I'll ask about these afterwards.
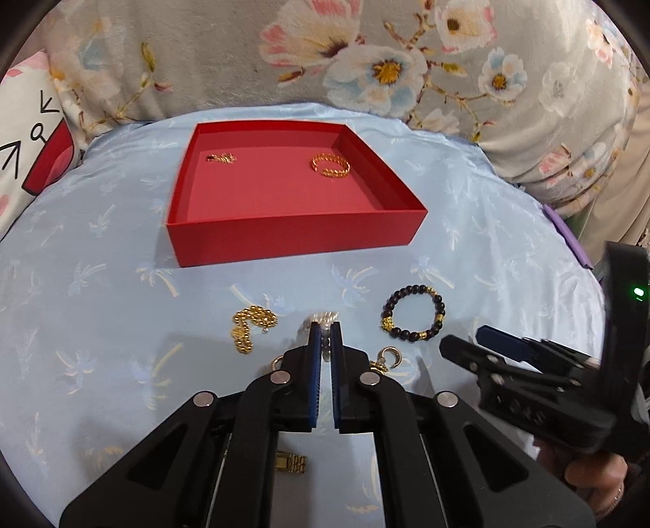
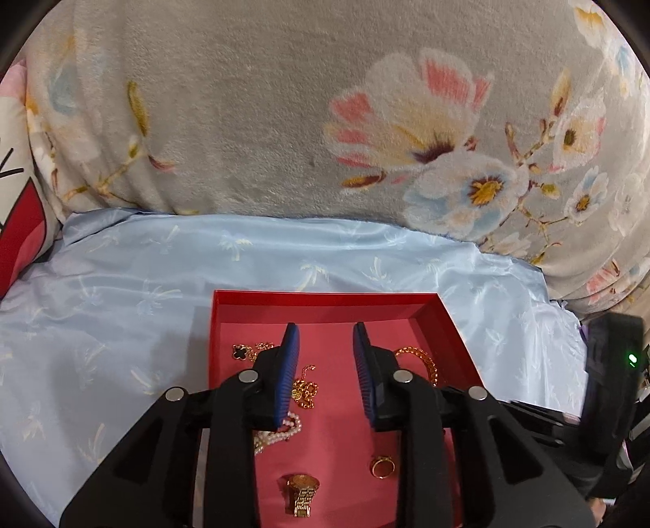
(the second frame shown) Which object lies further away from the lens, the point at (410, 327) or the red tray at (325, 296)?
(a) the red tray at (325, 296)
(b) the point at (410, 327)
(b) the point at (410, 327)
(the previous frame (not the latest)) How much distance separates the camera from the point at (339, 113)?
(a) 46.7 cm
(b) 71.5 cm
(a) 46.7 cm
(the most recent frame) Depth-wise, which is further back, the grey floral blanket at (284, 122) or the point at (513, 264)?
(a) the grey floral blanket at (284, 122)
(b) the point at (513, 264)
(b) the point at (513, 264)
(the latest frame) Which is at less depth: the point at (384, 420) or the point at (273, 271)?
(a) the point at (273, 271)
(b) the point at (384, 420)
(b) the point at (384, 420)
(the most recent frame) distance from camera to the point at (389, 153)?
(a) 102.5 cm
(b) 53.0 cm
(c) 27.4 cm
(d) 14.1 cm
(c) 27.4 cm
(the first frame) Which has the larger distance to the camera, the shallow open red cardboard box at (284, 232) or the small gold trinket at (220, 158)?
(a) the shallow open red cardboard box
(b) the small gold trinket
(b) the small gold trinket
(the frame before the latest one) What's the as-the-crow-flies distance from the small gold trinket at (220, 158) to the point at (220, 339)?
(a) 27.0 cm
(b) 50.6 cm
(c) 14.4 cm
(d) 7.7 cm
(a) 27.0 cm
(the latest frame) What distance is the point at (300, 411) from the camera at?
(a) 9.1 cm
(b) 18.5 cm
(b) 18.5 cm
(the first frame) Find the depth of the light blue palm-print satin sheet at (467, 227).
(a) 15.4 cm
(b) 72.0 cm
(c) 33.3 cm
(c) 33.3 cm
